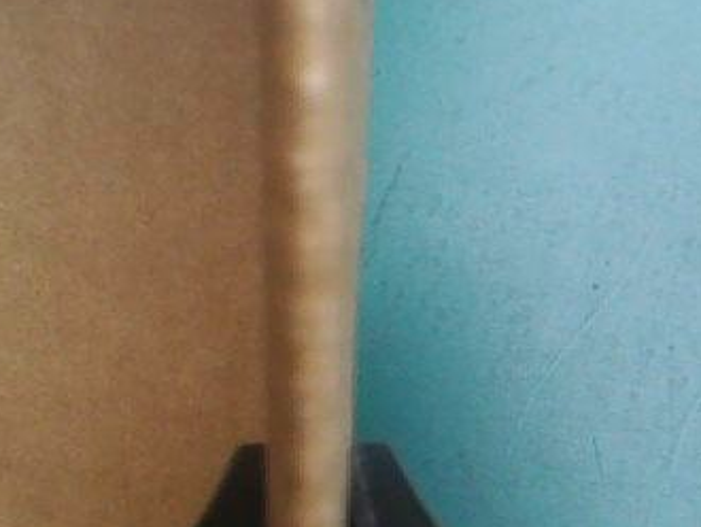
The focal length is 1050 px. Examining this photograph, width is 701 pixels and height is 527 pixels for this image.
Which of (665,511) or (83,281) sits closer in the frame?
(83,281)

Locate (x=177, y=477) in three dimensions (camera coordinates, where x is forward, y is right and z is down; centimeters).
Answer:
(18.5, -3.1, 3.8)

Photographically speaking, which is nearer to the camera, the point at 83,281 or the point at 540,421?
the point at 83,281

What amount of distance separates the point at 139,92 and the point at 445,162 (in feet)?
0.756

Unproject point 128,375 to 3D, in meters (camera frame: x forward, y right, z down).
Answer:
(0.179, -0.038, 0.019)

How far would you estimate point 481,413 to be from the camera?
0.362 meters

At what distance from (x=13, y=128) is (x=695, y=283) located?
260mm

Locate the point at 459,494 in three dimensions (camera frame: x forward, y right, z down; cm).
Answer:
(35.7, 3.7, 7.7)

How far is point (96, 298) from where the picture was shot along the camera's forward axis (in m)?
0.175

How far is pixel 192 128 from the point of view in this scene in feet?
0.542

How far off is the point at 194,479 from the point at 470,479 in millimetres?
189

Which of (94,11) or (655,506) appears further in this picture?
(655,506)

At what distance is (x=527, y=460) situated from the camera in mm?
356

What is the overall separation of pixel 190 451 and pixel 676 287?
0.227 m

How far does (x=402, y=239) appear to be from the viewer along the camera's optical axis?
1.245 feet

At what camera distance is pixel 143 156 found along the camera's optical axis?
0.547ft

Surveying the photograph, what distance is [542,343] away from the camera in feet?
1.194

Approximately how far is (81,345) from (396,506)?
0.091 metres

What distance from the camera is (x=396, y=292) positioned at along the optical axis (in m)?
0.376

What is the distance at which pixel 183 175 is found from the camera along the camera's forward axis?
0.167 metres

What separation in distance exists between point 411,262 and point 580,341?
6.4cm
